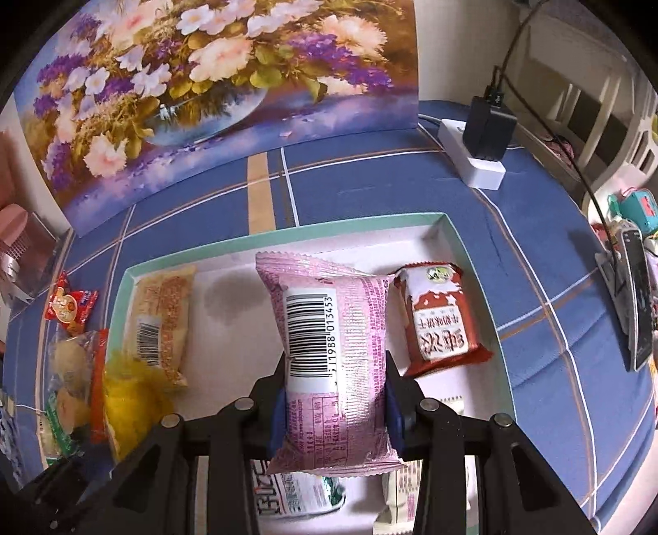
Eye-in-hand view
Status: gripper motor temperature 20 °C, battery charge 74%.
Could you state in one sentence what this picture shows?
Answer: The picture shows a black gripper holding a pink snack pack over a tray of wrapped snacks on a blue-covered table.
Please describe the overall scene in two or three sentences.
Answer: A black gripper holds a pink snack pack with a barcode above a white tray with a pale green rim, which contains several other wrapped items. The tray rests on a table with a blue, lined covering, and more packaged snacks lie to its left. A floral painting stands behind the tray, and a white power strip with a black adapter plugged in is at the upper right.
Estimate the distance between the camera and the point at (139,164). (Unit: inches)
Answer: Approximately 9.3 inches.
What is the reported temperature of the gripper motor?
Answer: The reported gripper motor temperature is 20 °C.
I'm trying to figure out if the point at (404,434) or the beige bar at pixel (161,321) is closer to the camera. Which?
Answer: The point at (404,434).
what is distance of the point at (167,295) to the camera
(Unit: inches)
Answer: Approximately 6.1 inches.
